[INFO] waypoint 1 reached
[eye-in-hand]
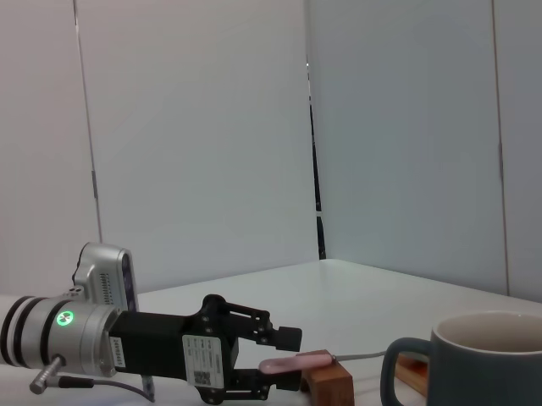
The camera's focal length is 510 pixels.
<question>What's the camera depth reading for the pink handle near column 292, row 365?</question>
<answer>~406 mm</answer>
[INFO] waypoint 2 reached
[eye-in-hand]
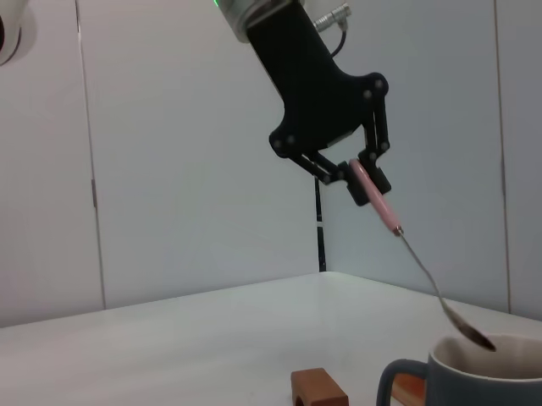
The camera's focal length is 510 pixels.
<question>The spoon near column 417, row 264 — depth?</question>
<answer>~801 mm</answer>
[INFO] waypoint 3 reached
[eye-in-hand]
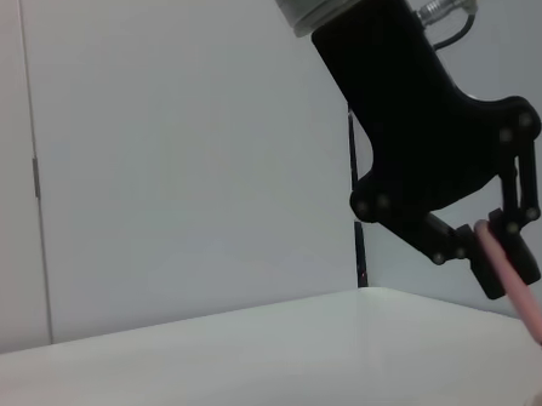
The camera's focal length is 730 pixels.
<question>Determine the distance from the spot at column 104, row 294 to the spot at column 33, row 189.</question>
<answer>~146 mm</answer>
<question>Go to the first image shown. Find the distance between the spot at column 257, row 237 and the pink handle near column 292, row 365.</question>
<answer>~560 mm</answer>
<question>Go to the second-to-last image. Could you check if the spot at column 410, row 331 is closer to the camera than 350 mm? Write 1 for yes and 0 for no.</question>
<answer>0</answer>
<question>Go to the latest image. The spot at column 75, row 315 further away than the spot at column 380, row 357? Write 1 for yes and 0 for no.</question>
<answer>1</answer>
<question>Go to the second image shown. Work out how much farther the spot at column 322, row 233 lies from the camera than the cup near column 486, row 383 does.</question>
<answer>~761 mm</answer>
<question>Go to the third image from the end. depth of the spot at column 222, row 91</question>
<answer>~926 mm</answer>
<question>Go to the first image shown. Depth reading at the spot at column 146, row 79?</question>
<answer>~863 mm</answer>
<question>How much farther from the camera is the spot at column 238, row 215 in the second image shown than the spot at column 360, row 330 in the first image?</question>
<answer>361 mm</answer>
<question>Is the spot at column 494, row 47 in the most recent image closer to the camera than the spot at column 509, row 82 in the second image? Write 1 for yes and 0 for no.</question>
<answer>0</answer>
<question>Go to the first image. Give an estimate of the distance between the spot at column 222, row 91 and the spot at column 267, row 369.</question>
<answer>~627 mm</answer>
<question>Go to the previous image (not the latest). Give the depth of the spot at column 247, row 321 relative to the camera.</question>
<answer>~690 mm</answer>
